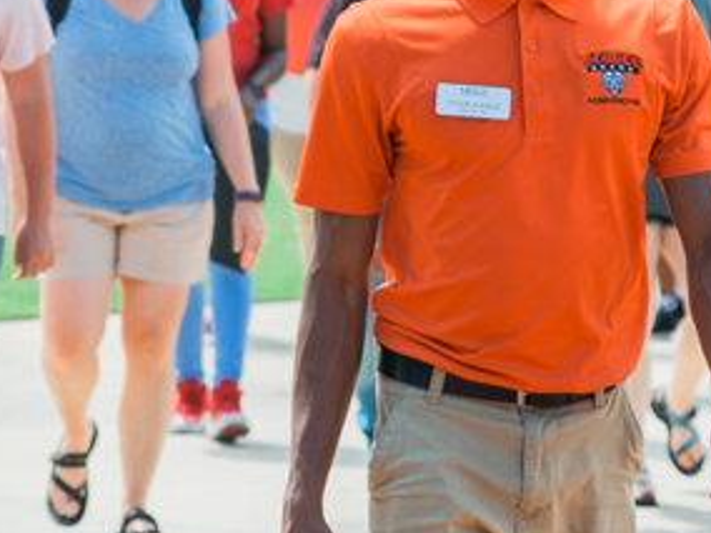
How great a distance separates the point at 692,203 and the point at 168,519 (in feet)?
24.6

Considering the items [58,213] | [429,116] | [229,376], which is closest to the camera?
[429,116]

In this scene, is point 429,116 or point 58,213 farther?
point 58,213

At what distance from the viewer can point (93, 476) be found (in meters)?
15.1

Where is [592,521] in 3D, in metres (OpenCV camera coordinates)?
(0.33, 0.35, 6.43)

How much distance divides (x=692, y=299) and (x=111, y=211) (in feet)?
21.3

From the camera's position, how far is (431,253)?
20.4 ft

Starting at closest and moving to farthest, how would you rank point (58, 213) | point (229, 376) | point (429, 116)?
1. point (429, 116)
2. point (58, 213)
3. point (229, 376)

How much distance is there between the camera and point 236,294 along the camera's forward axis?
16314 mm

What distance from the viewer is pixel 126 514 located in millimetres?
13010

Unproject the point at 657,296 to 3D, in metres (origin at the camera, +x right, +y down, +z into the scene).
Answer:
(1.01, 0.10, 15.48)

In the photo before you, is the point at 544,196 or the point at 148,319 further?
the point at 148,319

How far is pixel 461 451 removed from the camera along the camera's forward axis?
6.23m

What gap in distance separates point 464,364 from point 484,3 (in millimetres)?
487

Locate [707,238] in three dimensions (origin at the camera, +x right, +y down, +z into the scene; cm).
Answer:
(49, -4, 648)

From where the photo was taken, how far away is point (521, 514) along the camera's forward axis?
248 inches

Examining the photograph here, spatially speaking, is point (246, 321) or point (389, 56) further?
point (246, 321)

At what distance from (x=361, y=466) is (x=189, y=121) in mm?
2550

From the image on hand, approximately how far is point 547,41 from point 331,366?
54cm

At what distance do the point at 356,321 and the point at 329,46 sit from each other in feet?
1.28

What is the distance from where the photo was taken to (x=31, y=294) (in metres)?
22.2

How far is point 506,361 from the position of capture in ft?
20.4

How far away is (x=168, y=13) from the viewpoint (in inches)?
513
